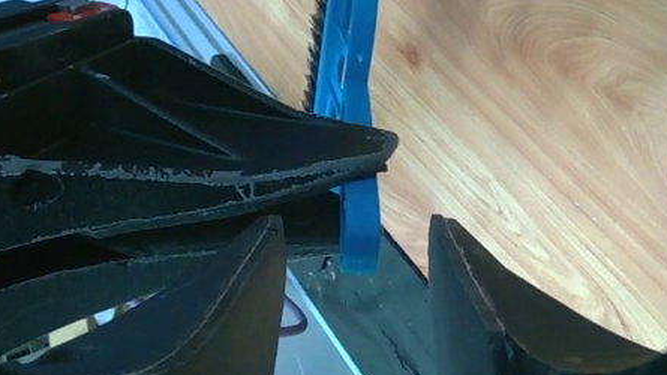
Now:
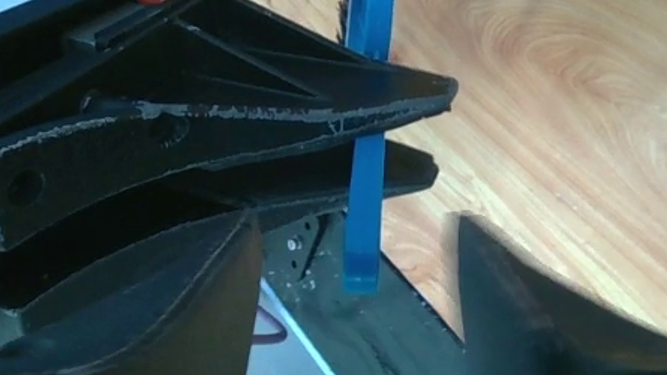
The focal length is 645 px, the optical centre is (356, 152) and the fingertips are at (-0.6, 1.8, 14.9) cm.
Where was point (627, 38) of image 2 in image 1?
[652, 44]
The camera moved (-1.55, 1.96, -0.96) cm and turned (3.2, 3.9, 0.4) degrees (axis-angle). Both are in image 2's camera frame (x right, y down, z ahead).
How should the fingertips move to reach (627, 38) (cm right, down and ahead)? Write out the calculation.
In image 1: (652, 44)
Lens distortion: small
Without the rotation = (652, 44) rotated by (-3.2, -3.9, -0.4) degrees = (598, 81)
Parallax in y = 81 - 38 = 43 px
Pixels from centre = 81 - 152 = -71 px
Depth = (focal length × move down - pixels from centre × move ahead) / parallax = (645 × 1.96 - (-71) × (-0.96)) / 43 = (1264.2 - 68.16) / 43 = 1196.04 / 43 = 27.8 cm
Right of the camera = (x - centre x) × depth / focal length = (627 - 356) × 27.8 / 645 = 11.7 cm
Down from the camera = (y - centre y) × depth / focal length = (38 - 152) × 27.8 / 645 = -4.9 cm
From the fingertips = (right, down, depth) - fingertips = (11.7, -4.9, 27.8) - (-0.6, 1.8, 14.9) = (12.3, -6.7, 12.9) cm
Between the fingers? no
